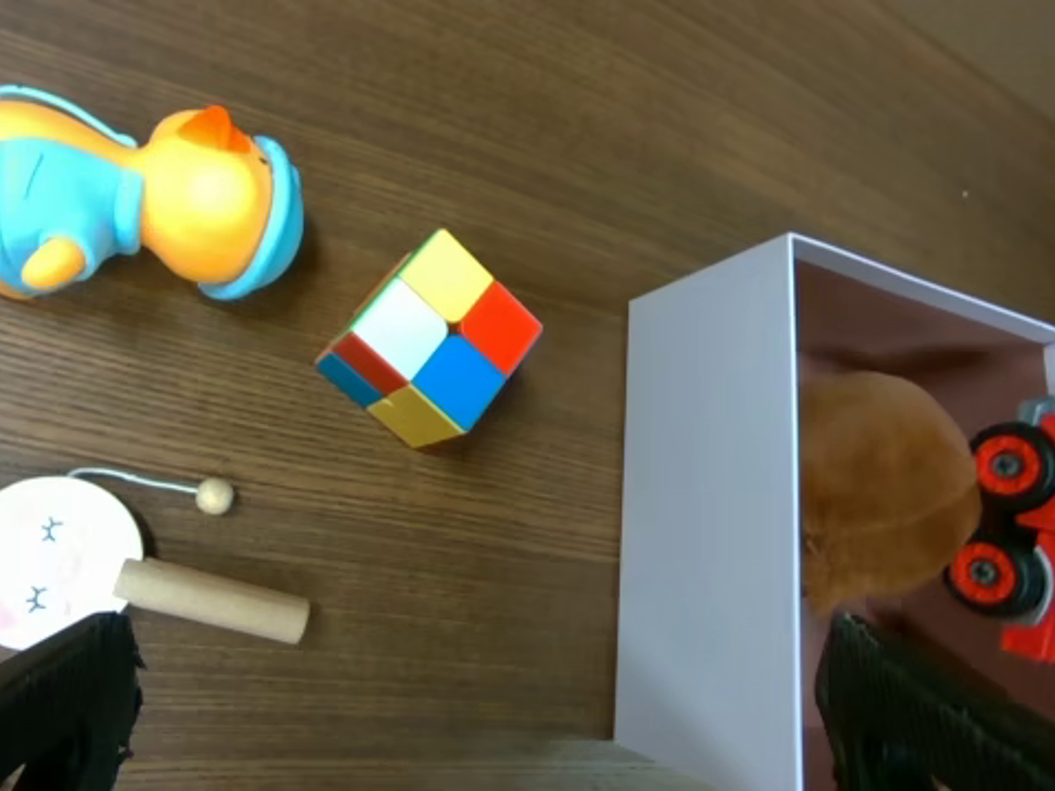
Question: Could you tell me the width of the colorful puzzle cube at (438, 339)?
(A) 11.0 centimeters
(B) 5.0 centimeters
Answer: (B)

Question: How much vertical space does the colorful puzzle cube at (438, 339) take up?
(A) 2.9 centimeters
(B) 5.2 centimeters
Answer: (B)

